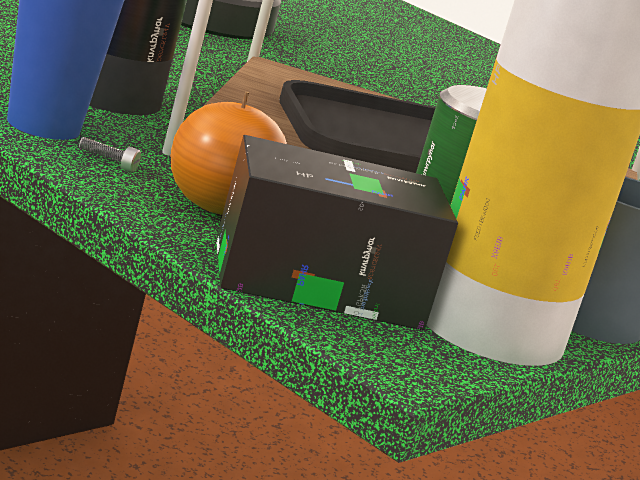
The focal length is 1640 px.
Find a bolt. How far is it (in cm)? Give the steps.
Position in the image: (116, 154)
Edges: (80, 142), (139, 162)
Size in the image = √((139 - 80)² + (162 - 142)²) = 62 px
Real size ≈ 4.0 cm
Depth = focal length · real size / size in the image = 1640 · 4.0 / 62 = 105.8 cm
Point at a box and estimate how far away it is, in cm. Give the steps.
Position in the image: (334, 233)
Edges: (224, 209), (446, 259)
Size in the image = √((446 - 224)² + (259 - 209)²) = 228 px
Real size ≈ 13.3 cm
Depth = focal length · real size / size in the image = 1640 · 13.3 / 228 = 95.7 cm
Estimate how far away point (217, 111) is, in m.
0.996
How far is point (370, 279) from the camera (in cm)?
91.5
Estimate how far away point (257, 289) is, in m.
0.911
